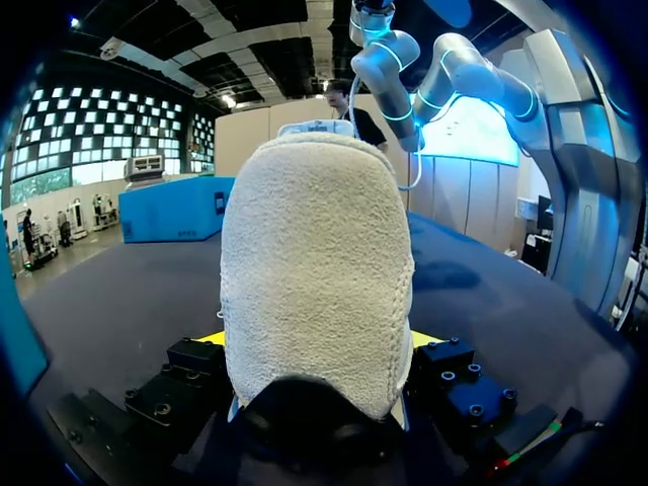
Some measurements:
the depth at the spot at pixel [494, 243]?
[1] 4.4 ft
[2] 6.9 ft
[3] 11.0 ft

[2] 6.9 ft

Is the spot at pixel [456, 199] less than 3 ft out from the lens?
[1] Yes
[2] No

[2] No

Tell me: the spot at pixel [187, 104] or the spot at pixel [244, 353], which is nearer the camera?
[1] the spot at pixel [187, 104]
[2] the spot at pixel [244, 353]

[2] the spot at pixel [244, 353]

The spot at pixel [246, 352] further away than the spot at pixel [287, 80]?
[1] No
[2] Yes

[1] No

